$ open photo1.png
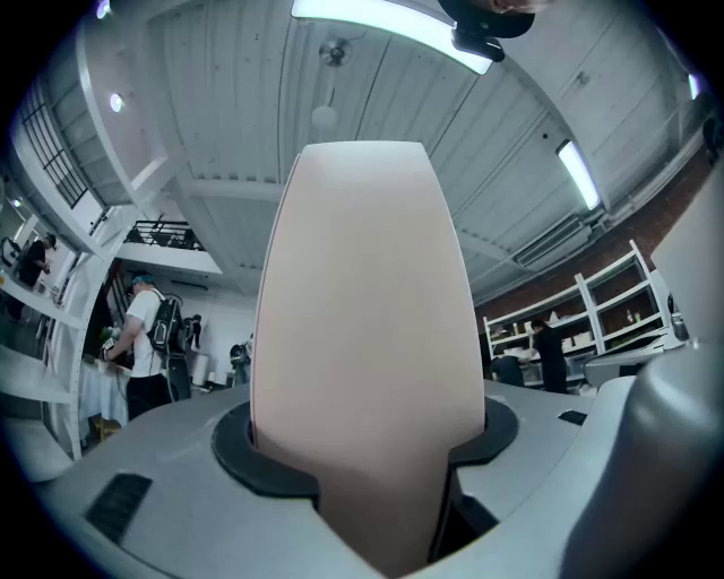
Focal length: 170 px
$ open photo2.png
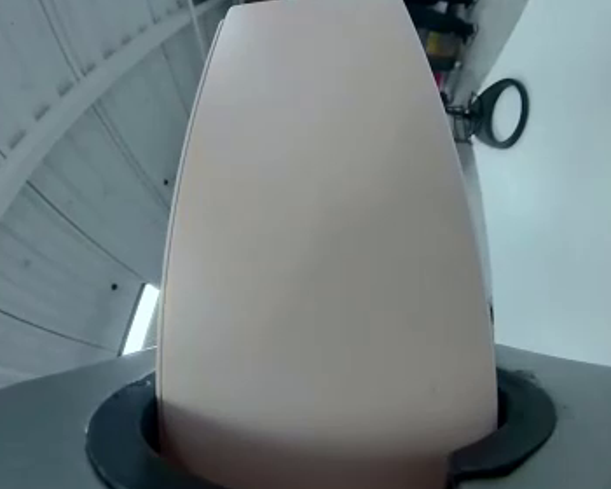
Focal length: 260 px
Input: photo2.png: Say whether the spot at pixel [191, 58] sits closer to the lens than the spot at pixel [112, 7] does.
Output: no
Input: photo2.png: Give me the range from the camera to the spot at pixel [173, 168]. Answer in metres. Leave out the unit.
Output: 2.80
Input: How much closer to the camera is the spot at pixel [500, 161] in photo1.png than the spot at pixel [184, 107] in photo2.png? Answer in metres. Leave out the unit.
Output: 1.35
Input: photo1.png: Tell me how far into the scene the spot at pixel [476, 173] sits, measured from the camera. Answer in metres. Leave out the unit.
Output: 1.57
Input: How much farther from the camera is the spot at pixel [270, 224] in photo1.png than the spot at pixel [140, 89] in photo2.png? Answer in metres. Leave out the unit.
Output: 0.33
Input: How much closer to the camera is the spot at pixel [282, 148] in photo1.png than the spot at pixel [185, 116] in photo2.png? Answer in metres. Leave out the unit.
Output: 1.43
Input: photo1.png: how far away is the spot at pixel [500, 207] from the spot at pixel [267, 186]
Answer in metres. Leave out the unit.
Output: 3.08
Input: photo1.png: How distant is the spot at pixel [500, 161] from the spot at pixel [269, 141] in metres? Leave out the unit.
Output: 2.50
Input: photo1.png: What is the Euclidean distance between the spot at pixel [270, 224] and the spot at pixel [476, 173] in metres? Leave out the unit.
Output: 2.86
